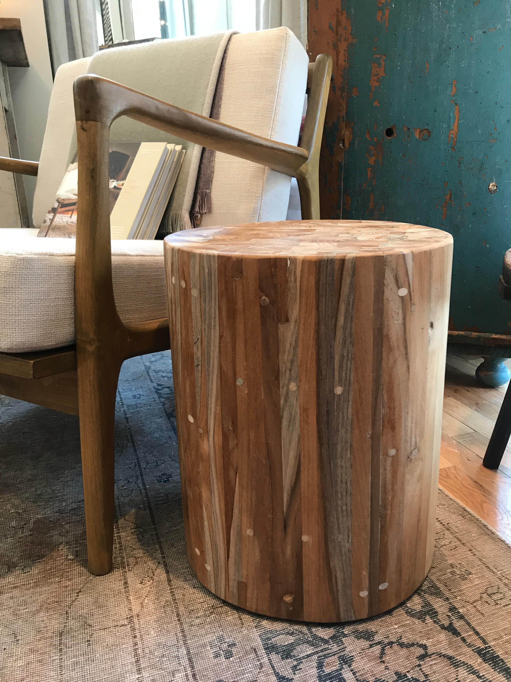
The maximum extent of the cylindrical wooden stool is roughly 49.7 cm.
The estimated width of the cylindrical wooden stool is 33.3 cm.
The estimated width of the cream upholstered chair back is 47.8 cm.
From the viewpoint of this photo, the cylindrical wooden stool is 91.2 cm away.
